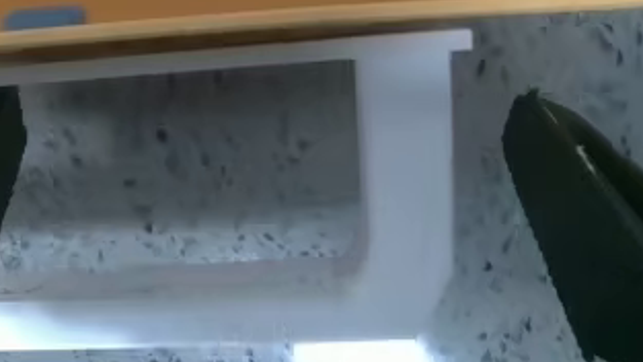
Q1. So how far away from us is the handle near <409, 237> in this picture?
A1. 4.8 in

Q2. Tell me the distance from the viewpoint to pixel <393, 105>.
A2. 4.5 in

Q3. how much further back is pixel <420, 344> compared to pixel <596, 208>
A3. 2.8 in

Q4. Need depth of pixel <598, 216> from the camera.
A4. 3.9 in

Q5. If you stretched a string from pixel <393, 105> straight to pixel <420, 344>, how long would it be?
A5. 3.0 in

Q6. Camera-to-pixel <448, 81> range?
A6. 4.5 in

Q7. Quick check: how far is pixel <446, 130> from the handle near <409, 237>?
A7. 0.8 in

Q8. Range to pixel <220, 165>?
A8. 6.2 in

